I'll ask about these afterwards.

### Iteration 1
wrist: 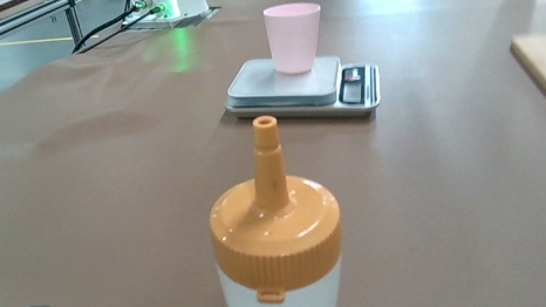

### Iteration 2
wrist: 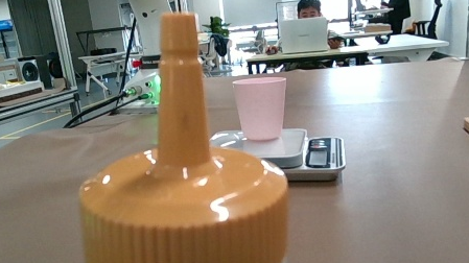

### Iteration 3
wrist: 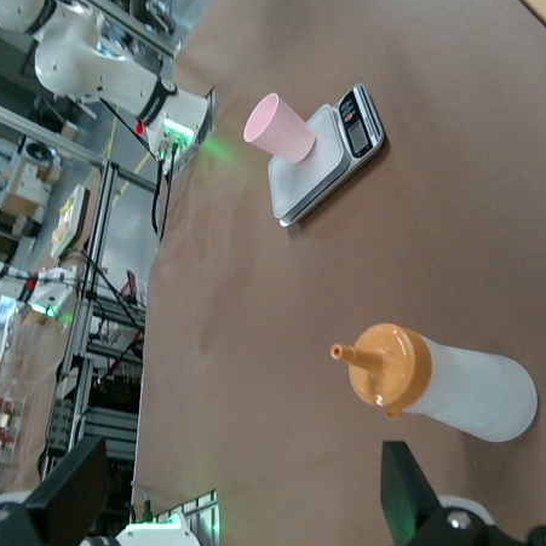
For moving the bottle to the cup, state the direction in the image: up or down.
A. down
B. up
B.

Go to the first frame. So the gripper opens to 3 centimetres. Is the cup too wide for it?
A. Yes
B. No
A.

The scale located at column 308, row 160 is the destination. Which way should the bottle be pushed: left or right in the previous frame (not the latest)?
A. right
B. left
A.

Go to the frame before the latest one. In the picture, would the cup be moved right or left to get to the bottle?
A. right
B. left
B.

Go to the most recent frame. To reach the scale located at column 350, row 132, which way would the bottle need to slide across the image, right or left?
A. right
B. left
B.

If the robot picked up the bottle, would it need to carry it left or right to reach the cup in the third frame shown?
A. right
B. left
B.

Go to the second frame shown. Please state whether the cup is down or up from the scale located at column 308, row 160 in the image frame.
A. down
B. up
B.

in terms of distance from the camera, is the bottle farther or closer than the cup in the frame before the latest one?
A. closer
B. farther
A.

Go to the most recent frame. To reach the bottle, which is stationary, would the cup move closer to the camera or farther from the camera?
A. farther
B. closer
B.

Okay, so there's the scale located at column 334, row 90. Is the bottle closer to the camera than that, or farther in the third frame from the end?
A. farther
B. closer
B.

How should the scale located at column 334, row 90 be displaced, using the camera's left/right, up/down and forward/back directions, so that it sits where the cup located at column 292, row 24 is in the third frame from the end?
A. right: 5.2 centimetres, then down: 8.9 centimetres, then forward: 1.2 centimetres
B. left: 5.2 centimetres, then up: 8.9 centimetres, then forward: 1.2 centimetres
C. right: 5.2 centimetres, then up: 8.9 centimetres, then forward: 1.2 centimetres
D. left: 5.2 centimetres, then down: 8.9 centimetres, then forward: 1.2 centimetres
B.

